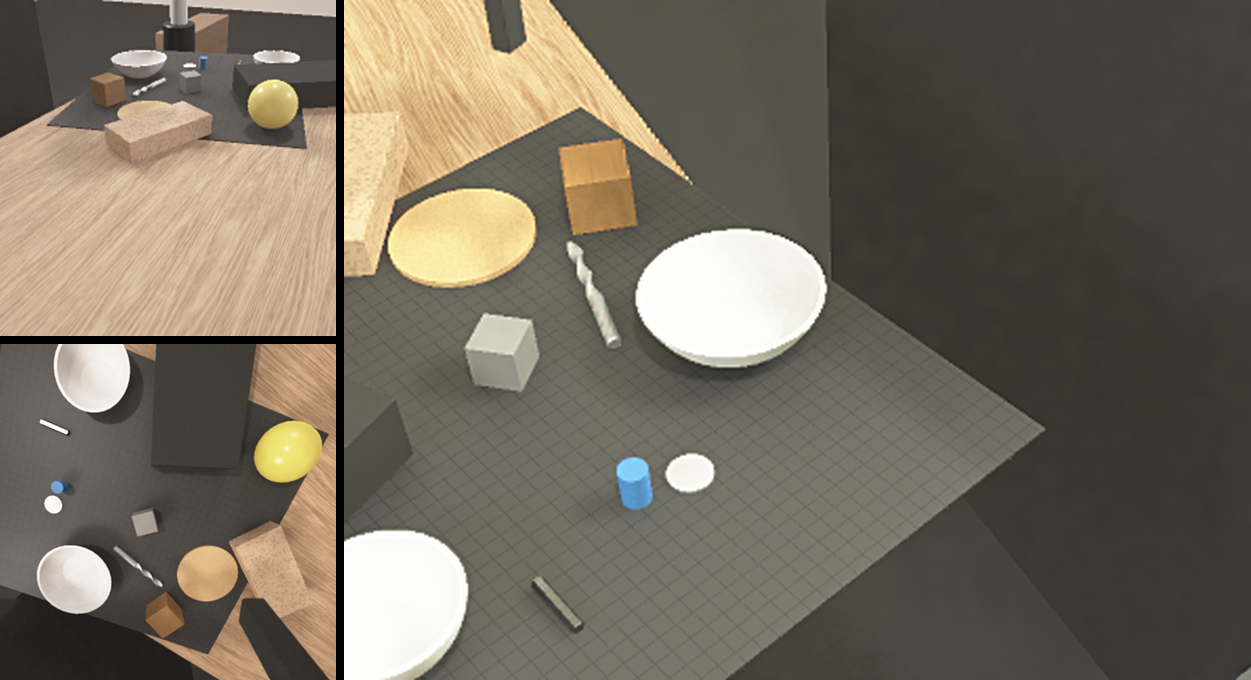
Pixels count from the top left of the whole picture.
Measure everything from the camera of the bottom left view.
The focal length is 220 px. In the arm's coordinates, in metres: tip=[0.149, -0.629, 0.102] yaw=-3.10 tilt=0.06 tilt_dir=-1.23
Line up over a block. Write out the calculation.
Block: at (145, 522)
Where the gripper would land: (147, 521)
Error right in the picture ≈ -0.003 m
Error up in the picture ≈ -0.001 m
Picture right, in the arm's axes = (cos(yaw), sin(yaw)) = (cos(-3.10), sin(-3.10)) = (-0.999, -0.042)
Picture up, in the arm's axes = (-sin(yaw), cos(yaw)) = (0.042, -0.999)
Move = error right * picture right + error up * picture up = -0.003 * (-0.999, -0.042) + (-0.001) * (0.042, -0.999) = (0.003, 0.001) m
Goal = tip + move = (0.149, -0.629) + (0.003, 0.001) = (0.152, -0.628) m
Distance to move = sqrt(0.003^2 + 0.001^2) = 0.003 m
Lined up to begin with (within 0.02 m)? 0.003 < 0.02, so yes
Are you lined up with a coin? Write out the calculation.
Coin: at (53, 504)
Where the gripper would land: (147, 521)
Error right in the picture ≈ -0.135 m
Error up in the picture ≈ 0.020 m
Picture right, in the arm's axes = (cos(yaw), sin(yaw)) = (cos(-3.10), sin(-3.10)) = (-0.999, -0.042)
Picture up, in the arm's axes = (-sin(yaw), cos(yaw)) = (0.042, -0.999)
Move = error right * picture right + error up * picture up = -0.135 * (-0.999, -0.042) + 0.020 * (0.042, -0.999) = (0.136, -0.014) m
Goal = tip + move = (0.149, -0.629) + (0.136, -0.014) = (0.285, -0.643) m
Distance to move = sqrt(0.136^2 + (-0.014)^2) = 0.137 m
Lined up (within 0.02 m)? 0.137 >= 0.02, so no
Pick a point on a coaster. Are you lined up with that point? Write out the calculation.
Coaster: at (207, 573)
Where the gripper would land: (147, 521)
Error right in the picture ≈ 0.089 m
Error up in the picture ≈ -0.086 m
Picture right, in the arm's axes = (cos(yaw), sin(yaw)) = (cos(-3.10), sin(-3.10)) = (-0.999, -0.042)
Picture up, in the arm's axes = (-sin(yaw), cos(yaw)) = (0.042, -0.999)
Move = error right * picture right + error up * picture up = 0.089 * (-0.999, -0.042) + (-0.086) * (0.042, -0.999) = (-0.093, 0.082) m
Goal = tip + move = (0.149, -0.629) + (-0.093, 0.082) = (0.056, -0.547) m
Distance to move = sqrt((-0.093)^2 + 0.082^2) = 0.124 m
Lined up (within 0.02 m)? 0.124 >= 0.02, so no
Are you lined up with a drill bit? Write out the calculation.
Drill bit: at (136, 565)
Where the gripper would land: (147, 521)
Error right in the picture ≈ -0.019 m
Error up in the picture ≈ -0.070 m
Picture right, in the arm's axes = (cos(yaw), sin(yaw)) = (cos(-3.10), sin(-3.10)) = (-0.999, -0.042)
Picture up, in the arm's axes = (-sin(yaw), cos(yaw)) = (0.042, -0.999)
Move = error right * picture right + error up * picture up = -0.019 * (-0.999, -0.042) + (-0.070) * (0.042, -0.999) = (0.016, 0.071) m
Goal = tip + move = (0.149, -0.629) + (0.016, 0.071) = (0.165, -0.558) m
Distance to move = sqrt(0.016^2 + 0.071^2) = 0.073 m
Lined up (within 0.02 m)? 0.073 >= 0.02, so no
